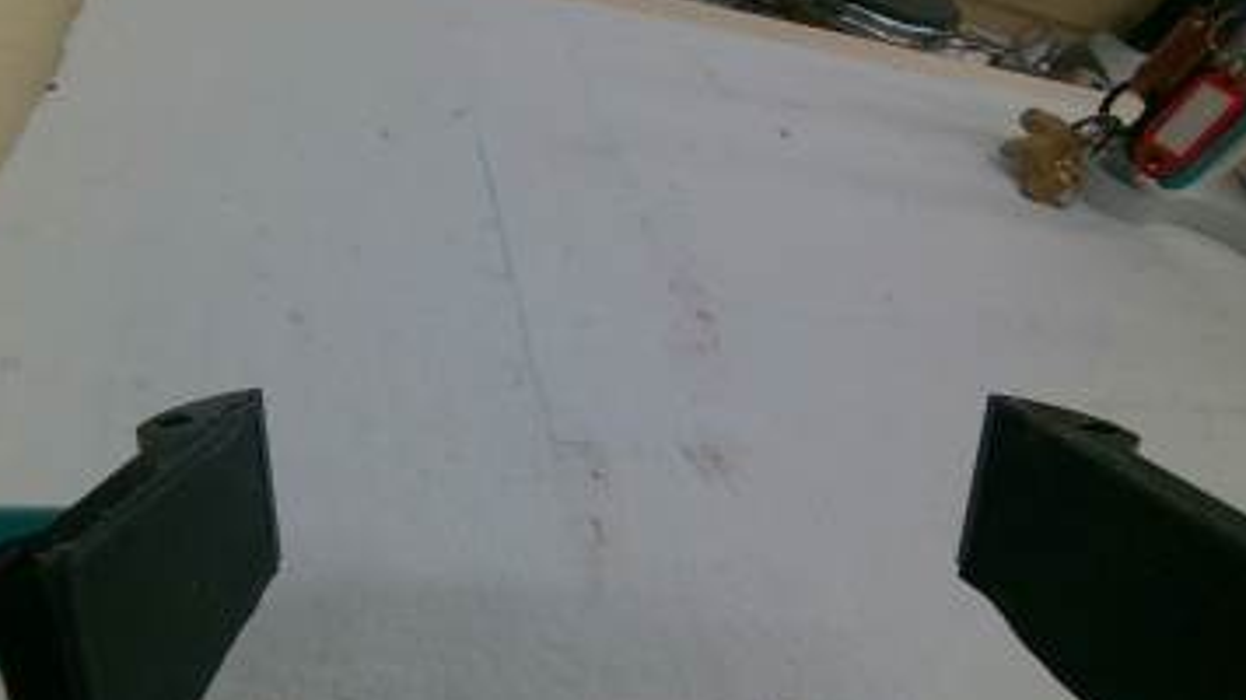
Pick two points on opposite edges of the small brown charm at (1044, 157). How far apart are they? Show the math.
Real size ≈ 3.9 cm
Edges: (1009, 140), (1081, 176)
Apparent size = √((1081 - 1009)² + (176 - 140)²) = 80 px
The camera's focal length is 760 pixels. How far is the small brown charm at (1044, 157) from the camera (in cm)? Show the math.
Distance = focal length × real size / apparent size = 760 × 3.9 / 80 = 37.0 cm
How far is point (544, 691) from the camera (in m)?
0.153
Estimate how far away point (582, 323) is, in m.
0.224
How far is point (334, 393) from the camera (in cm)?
18.5
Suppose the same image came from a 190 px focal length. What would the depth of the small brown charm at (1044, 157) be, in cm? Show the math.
Distance = focal length × real size / apparent size = 190 × 3.9 / 80 = 9.3 cm
